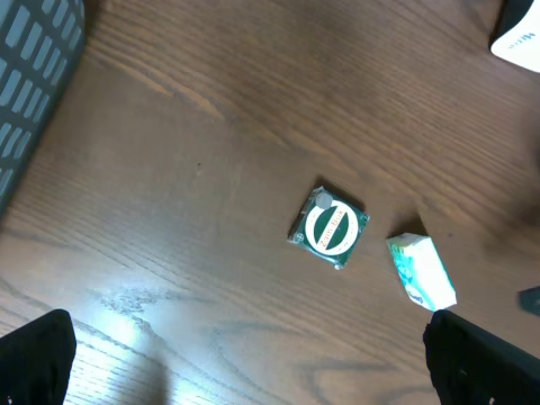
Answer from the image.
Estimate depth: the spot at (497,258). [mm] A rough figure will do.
The spot at (497,258) is at a depth of 443 millimeters.
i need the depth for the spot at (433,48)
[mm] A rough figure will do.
Measured from the camera, the spot at (433,48) is 432 millimeters away.
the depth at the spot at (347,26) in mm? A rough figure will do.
The camera sees the spot at (347,26) at a depth of 414 millimeters.
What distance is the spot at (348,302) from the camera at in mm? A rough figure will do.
The depth of the spot at (348,302) is 410 millimeters.
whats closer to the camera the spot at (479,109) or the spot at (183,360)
Between the spot at (479,109) and the spot at (183,360), the one that comes first in depth is the spot at (183,360).
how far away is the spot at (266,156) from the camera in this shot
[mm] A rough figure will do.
Judging by eye, the spot at (266,156) is 395 millimeters from the camera.
